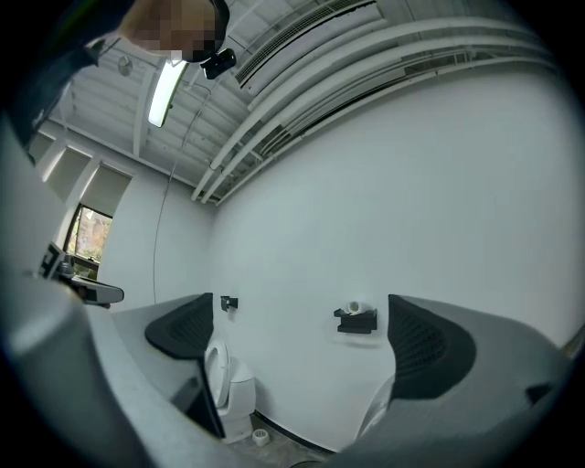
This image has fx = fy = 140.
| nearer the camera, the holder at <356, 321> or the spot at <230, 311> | holder at <356, 321> |
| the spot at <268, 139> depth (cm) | 131 |
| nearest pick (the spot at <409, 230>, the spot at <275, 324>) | spot at <409, 230> |
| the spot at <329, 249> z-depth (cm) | 73 |
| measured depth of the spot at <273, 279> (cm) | 93 |
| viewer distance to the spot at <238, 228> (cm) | 154 |
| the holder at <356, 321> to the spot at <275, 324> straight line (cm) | 54 |
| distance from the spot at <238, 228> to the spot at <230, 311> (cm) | 90 |
